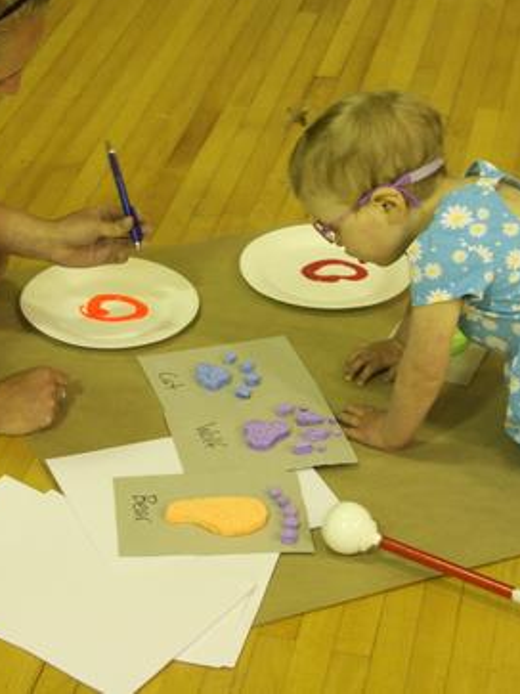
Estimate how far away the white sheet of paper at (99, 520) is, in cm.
177.3
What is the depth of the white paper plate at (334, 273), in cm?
220.5
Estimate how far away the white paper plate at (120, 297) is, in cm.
213.7
